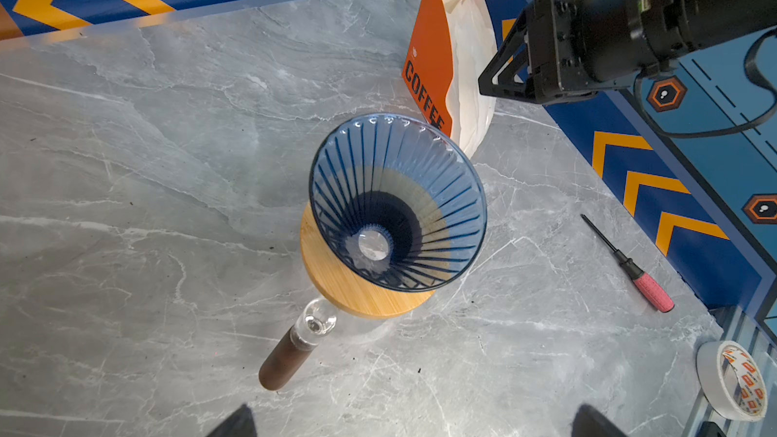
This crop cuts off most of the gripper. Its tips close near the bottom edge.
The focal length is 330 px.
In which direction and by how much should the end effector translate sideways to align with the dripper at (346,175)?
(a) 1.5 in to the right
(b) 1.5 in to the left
(b) 1.5 in to the left
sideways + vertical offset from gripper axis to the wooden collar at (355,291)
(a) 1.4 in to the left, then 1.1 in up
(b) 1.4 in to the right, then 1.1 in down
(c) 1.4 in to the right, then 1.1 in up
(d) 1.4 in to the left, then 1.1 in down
(d) 1.4 in to the left, then 1.1 in down
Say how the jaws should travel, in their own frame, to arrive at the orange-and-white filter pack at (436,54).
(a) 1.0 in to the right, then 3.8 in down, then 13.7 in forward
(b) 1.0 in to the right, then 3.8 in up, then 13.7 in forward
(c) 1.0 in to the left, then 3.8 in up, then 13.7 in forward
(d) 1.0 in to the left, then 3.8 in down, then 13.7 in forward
(b) 1.0 in to the right, then 3.8 in up, then 13.7 in forward
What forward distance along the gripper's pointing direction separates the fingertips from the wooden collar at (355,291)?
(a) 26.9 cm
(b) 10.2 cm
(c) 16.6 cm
(b) 10.2 cm
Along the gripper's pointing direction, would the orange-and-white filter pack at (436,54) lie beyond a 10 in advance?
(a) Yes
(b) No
(a) Yes
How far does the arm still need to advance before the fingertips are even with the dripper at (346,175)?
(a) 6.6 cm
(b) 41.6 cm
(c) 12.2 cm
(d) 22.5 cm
(c) 12.2 cm
